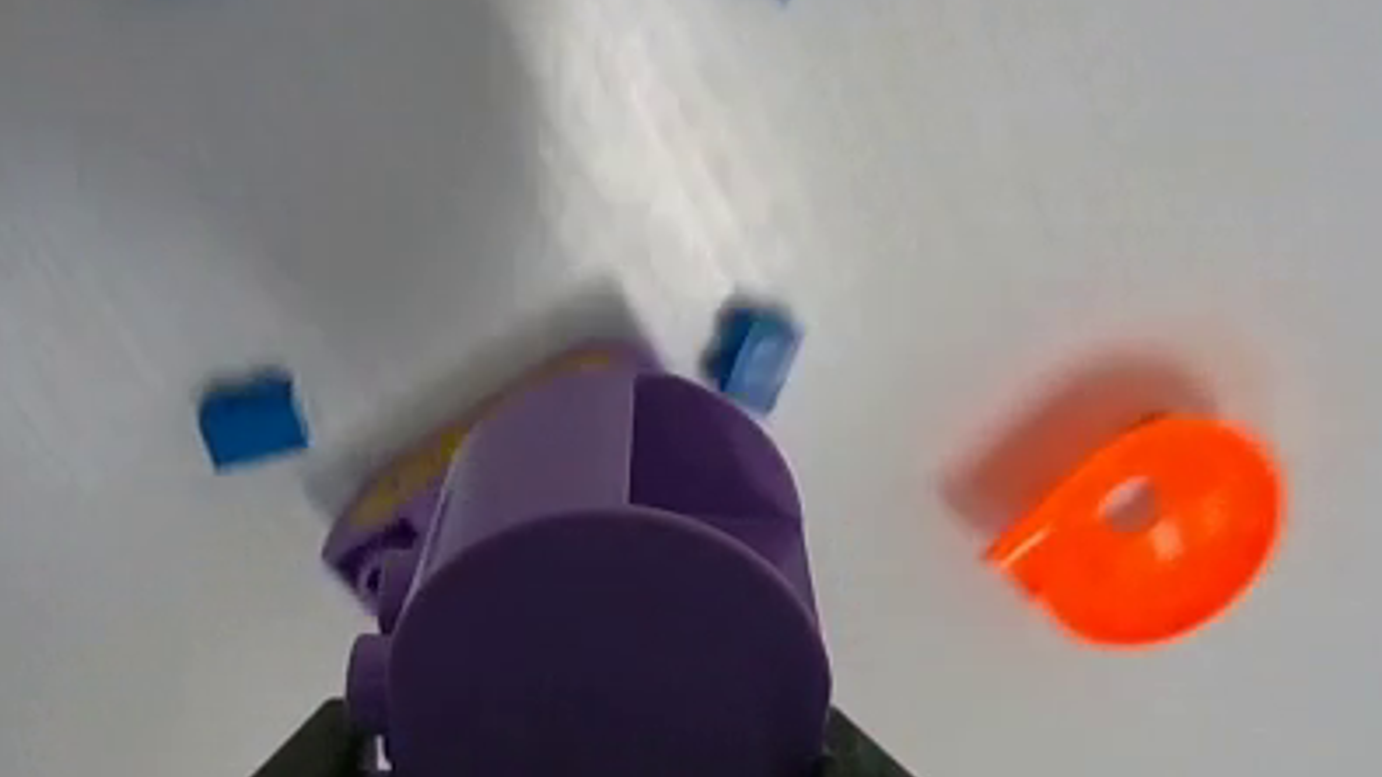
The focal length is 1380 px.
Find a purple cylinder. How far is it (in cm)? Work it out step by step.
Position in the image: (593, 687)
Opposite edges: (388, 755), (829, 675)
Size in the image = √((829 − 388)² + (755 − 675)²) = 448 px
True size ≈ 3.5 cm
Distance from the camera = focal length × true size / size in the image = 1380 × 3.5 / 448 = 10.8 cm
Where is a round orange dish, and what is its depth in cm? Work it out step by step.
Position in the image: (1159, 530)
Opposite edges: (1065, 620), (1248, 437)
Size in the image = √((1248 − 1065)² + (620 − 437)²) = 259 px
True size ≈ 4.5 cm
Distance from the camera = focal length × true size / size in the image = 1380 × 4.5 / 259 = 24.0 cm
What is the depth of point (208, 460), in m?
0.229
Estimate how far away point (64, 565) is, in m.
0.234
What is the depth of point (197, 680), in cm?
25.1
